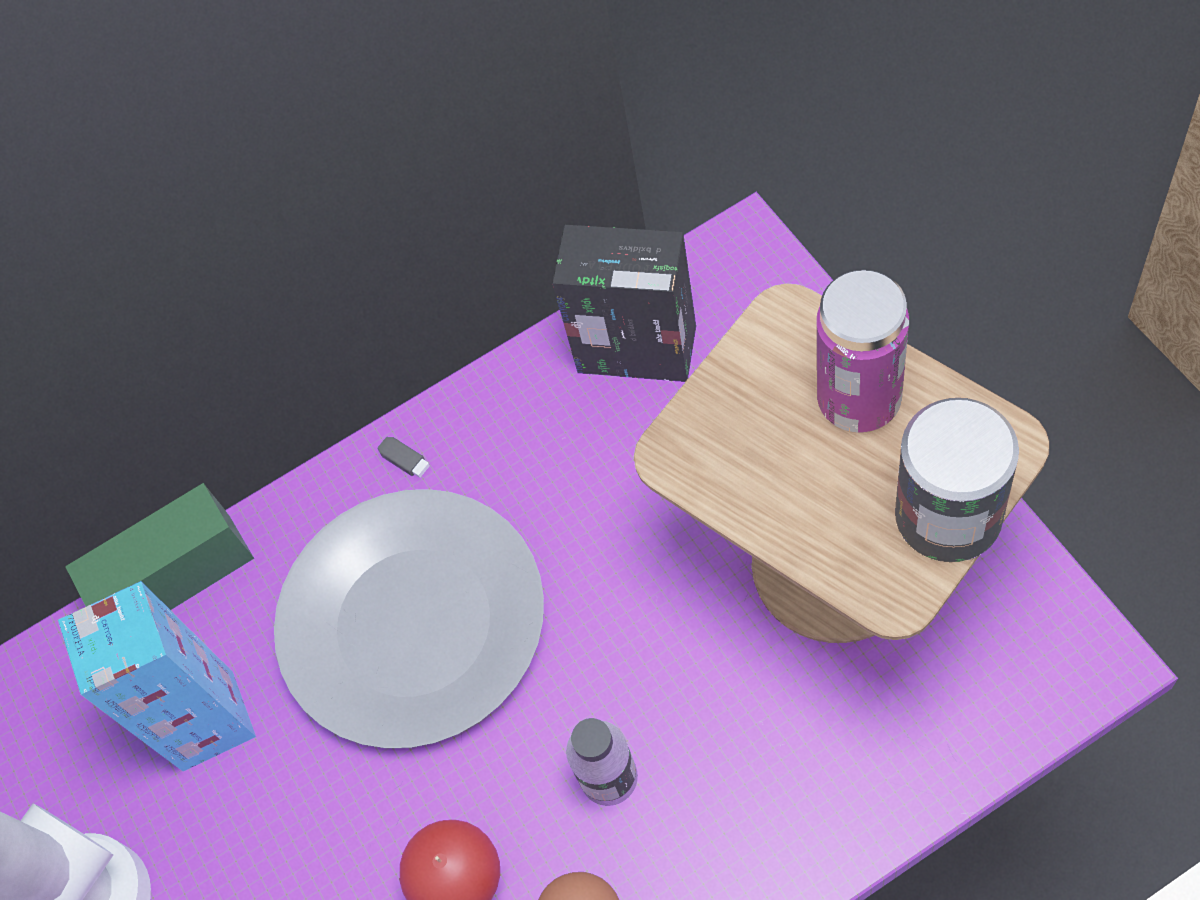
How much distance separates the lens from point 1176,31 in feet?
8.535

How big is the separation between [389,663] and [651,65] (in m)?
1.619

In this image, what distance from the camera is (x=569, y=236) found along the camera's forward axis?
1338 mm

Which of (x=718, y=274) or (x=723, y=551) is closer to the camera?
(x=723, y=551)

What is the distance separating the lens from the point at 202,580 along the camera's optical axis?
1.391 m

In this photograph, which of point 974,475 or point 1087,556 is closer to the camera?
point 974,475

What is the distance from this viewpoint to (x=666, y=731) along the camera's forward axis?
1.294 m

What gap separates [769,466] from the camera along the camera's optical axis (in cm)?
114.9

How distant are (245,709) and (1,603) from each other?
0.662 meters

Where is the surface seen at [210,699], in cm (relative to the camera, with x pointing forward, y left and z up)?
(124.2, 30.4, -19.5)

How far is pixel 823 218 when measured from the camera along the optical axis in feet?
8.283

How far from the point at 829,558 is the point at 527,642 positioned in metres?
0.316

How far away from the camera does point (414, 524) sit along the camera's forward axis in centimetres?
139.4

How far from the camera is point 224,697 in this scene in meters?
1.283

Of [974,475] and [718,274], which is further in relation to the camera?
[718,274]

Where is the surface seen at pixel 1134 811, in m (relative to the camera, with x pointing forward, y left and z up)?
(2.055, -0.691, -0.467)

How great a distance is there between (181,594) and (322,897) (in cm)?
29.8
